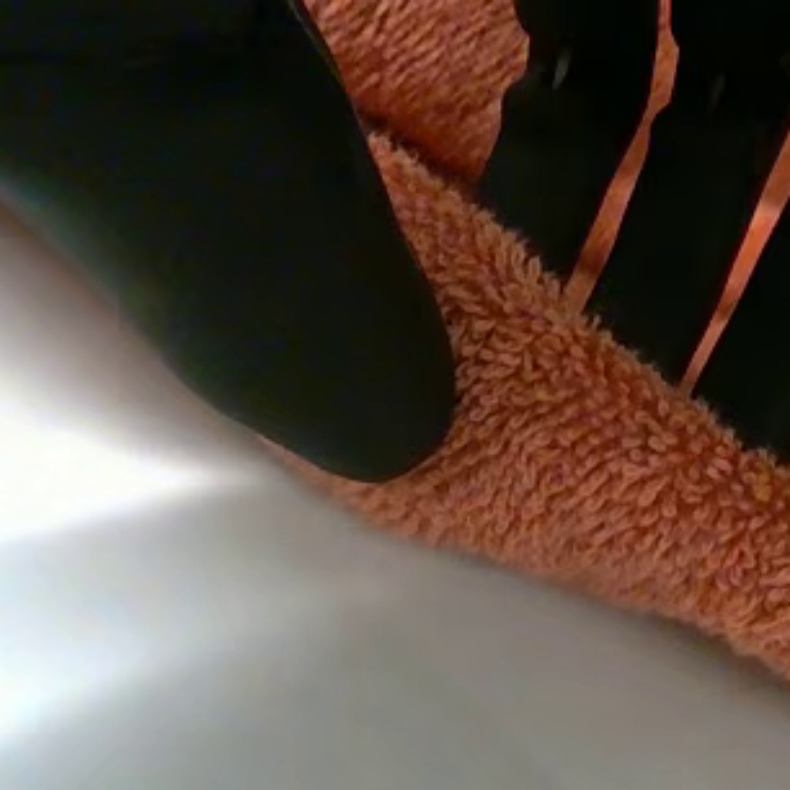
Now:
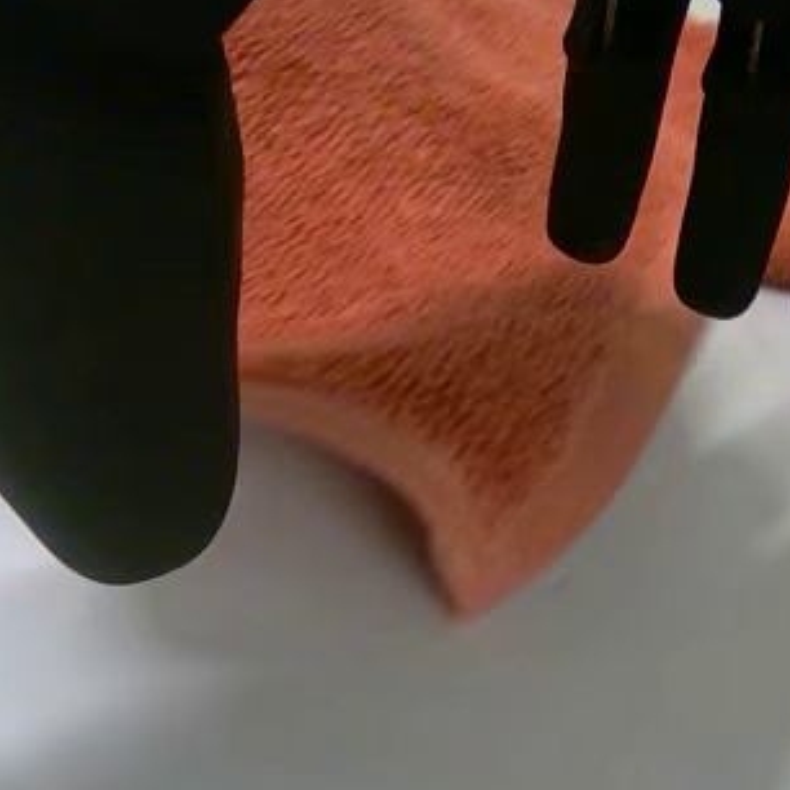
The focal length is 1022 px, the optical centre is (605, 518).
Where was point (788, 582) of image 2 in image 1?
out of view
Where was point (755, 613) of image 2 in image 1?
out of view
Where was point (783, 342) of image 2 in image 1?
out of view
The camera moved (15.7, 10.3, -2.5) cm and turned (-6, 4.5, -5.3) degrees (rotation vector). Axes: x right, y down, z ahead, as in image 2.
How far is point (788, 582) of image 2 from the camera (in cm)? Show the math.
Match in image 1: out of view, so can't triangulate
Depth ≈ 17.6 cm
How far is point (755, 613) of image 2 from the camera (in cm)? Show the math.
Match in image 1: out of view, so can't triangulate
Depth ≈ 16.8 cm
